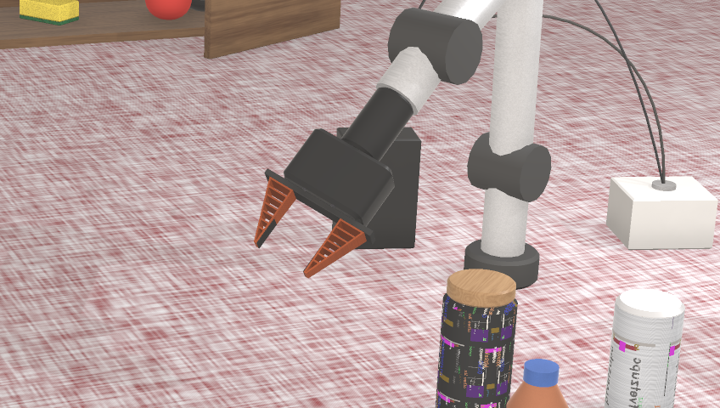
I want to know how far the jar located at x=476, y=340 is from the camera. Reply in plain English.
The jar located at x=476, y=340 sits about 1.65 m away.
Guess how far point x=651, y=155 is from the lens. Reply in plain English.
About 2.57 m from the camera.
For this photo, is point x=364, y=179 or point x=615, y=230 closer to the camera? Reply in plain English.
That's point x=364, y=179.
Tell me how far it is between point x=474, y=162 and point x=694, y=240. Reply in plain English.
Close to 0.34 m.
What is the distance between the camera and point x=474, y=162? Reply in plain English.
Around 2.02 m.
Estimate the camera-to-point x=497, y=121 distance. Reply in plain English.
I'd estimate 2.00 m.
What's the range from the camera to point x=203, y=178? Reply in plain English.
It's roughly 2.37 m from the lens.
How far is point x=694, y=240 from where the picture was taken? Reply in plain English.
It's roughly 2.20 m from the lens.
